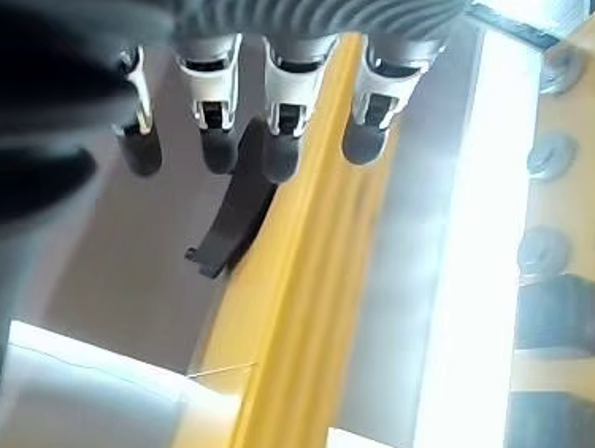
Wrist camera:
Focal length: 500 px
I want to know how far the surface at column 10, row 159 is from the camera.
60 millimeters

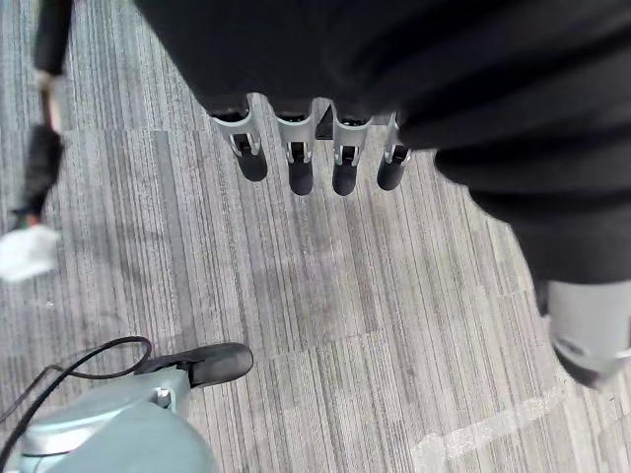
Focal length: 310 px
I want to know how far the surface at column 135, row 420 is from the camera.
247 millimeters

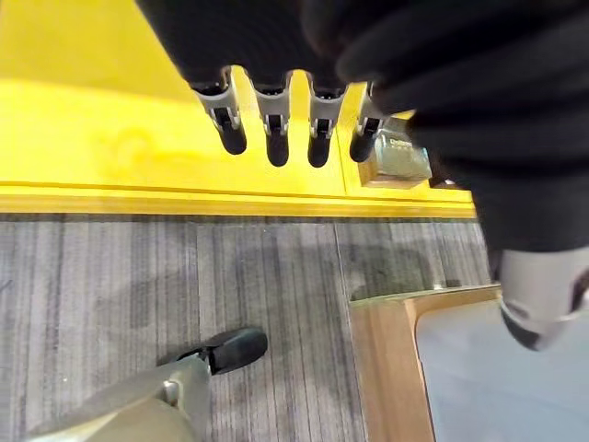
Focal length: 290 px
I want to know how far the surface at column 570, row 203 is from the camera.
77 millimeters

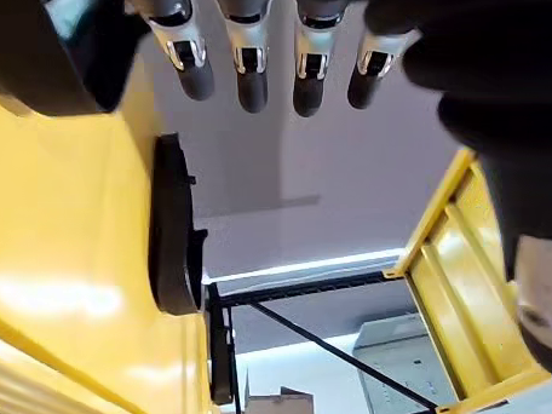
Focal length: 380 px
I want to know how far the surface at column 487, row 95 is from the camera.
72 millimeters

